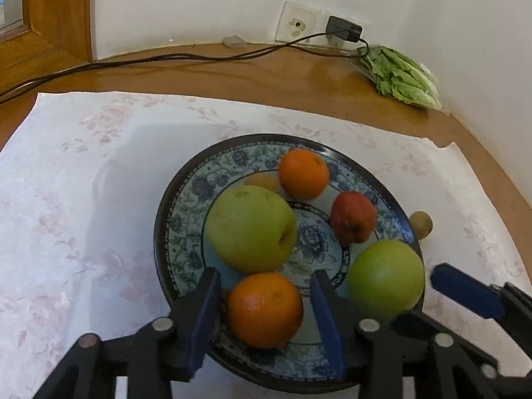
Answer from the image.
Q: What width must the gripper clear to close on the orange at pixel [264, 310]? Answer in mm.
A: 33 millimeters
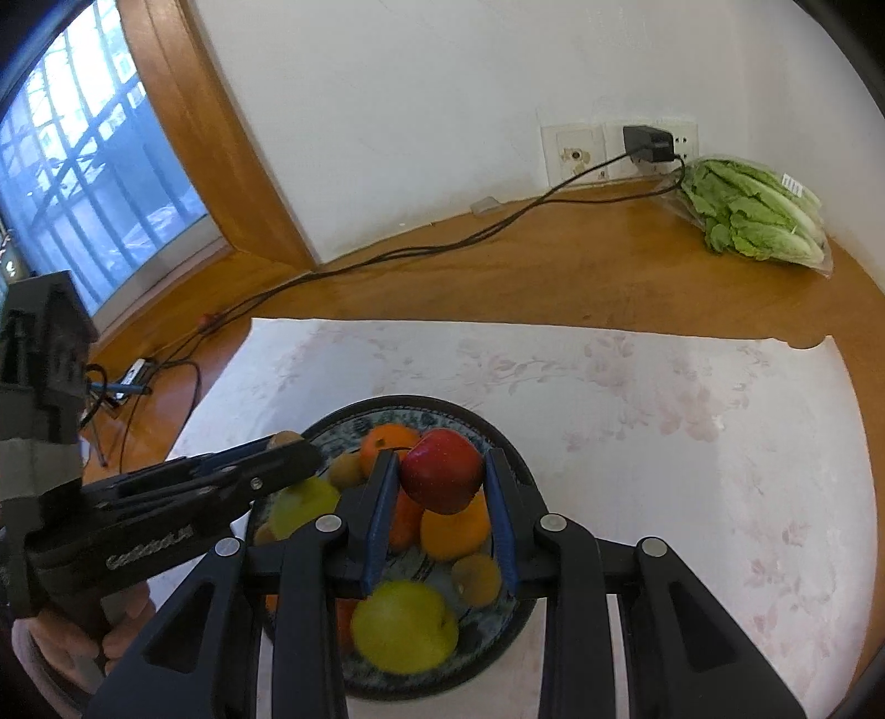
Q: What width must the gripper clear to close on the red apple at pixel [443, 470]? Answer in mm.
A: 26 millimeters
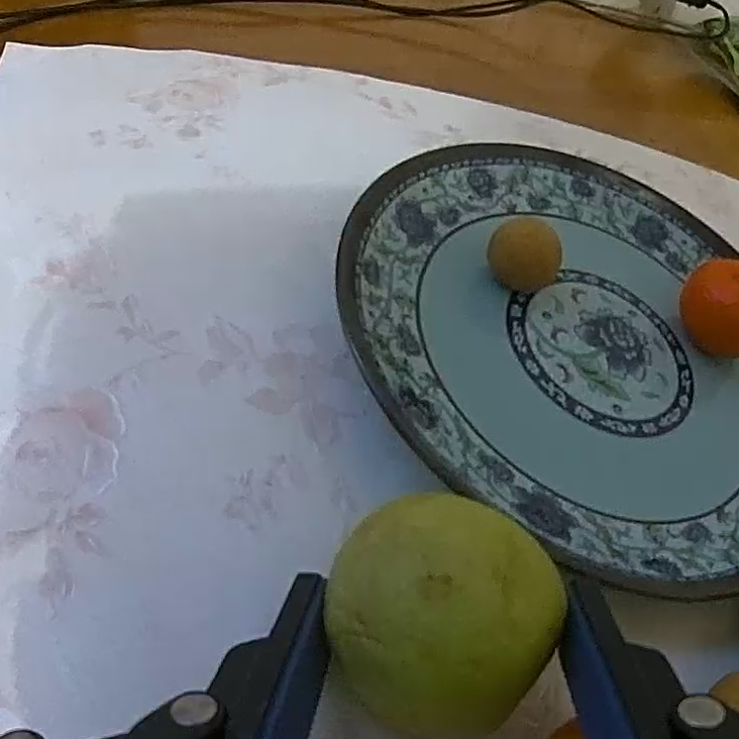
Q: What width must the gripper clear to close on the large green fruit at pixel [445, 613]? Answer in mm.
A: 41 millimeters
